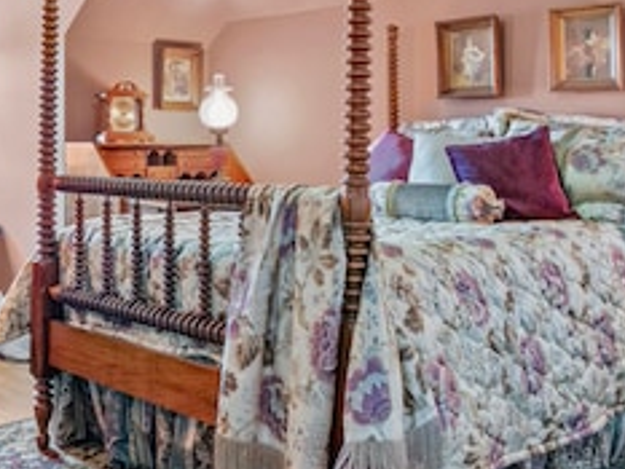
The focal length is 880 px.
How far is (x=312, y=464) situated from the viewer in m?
2.19

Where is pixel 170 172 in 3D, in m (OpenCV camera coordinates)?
(-0.88, -0.38, 5.29)

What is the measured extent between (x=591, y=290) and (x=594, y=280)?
0.04 metres

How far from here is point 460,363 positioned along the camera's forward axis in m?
2.42

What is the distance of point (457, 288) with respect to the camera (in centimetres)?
248

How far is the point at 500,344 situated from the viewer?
2.57 meters

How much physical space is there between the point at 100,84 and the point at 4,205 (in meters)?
1.02

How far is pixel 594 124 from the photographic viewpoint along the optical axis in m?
3.65

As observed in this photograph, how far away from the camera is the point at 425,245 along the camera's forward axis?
8.44ft

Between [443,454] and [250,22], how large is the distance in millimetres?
3739

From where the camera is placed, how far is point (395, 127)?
14.8ft

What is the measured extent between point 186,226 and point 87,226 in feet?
1.44

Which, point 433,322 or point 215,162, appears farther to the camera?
point 215,162

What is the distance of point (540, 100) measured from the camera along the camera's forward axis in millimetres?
4232

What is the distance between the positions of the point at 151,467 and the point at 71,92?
2728mm

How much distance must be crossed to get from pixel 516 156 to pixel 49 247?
70.0 inches

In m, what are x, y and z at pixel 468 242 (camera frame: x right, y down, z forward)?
(0.44, 0.02, 2.71)

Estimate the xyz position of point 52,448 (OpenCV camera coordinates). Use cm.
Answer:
(-96, 79, 318)

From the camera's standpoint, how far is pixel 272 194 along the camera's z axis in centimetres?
233
